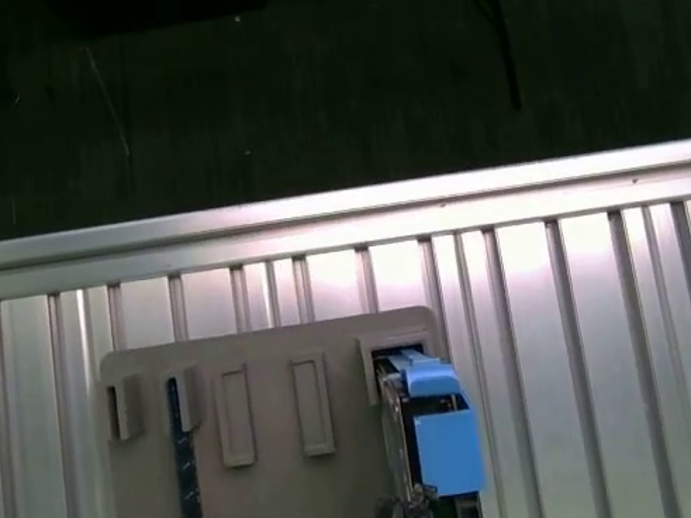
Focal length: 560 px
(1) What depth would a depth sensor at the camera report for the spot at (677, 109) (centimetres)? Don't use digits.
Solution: one hundred ten centimetres
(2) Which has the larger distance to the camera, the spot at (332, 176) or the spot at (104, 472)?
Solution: the spot at (332, 176)
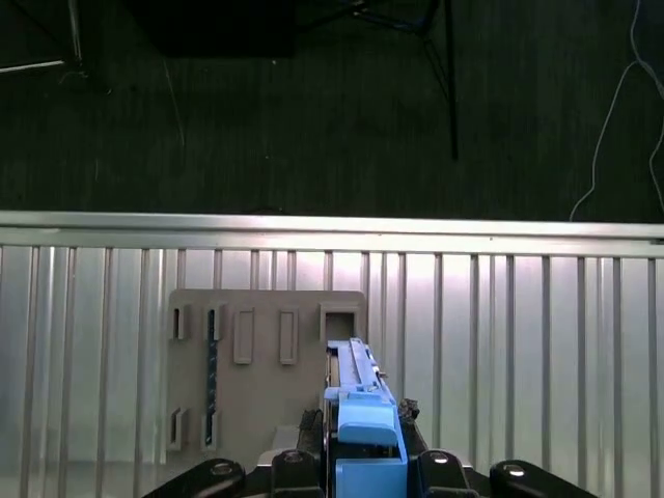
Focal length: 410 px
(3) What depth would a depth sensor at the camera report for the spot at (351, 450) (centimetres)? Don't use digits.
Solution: thirteen centimetres
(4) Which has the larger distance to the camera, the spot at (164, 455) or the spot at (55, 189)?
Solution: the spot at (55, 189)
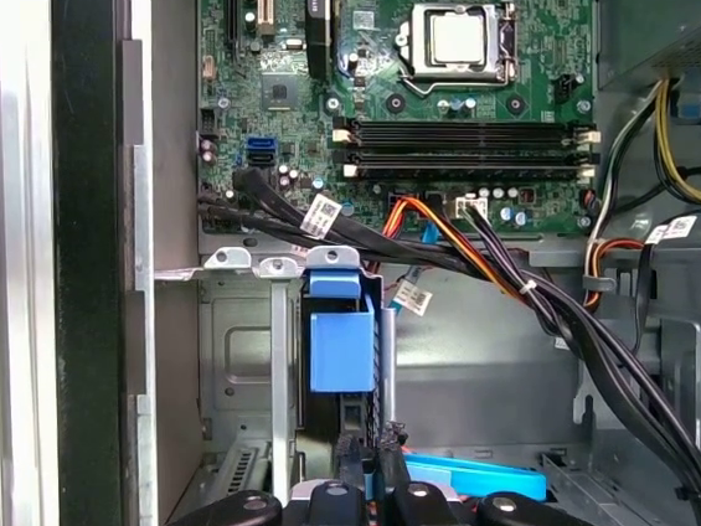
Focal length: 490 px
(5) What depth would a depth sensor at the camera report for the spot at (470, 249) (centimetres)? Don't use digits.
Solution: twenty-five centimetres
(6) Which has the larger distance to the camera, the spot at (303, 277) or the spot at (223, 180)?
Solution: the spot at (223, 180)
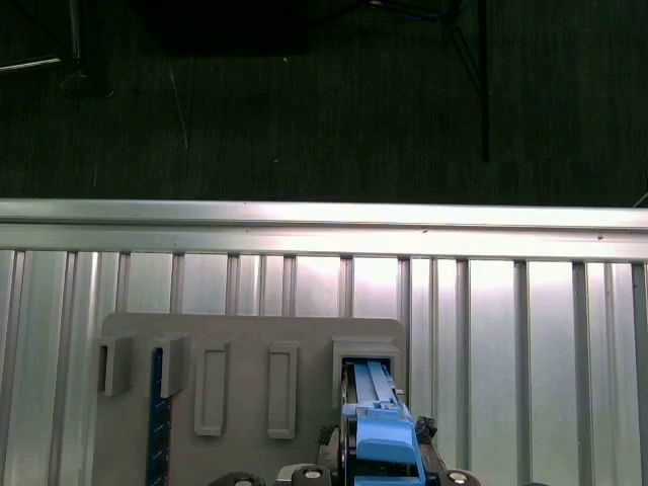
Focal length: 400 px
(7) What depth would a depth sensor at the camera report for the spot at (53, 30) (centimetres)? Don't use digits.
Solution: one hundred seven centimetres
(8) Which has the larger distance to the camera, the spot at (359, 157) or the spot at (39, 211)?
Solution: the spot at (359, 157)
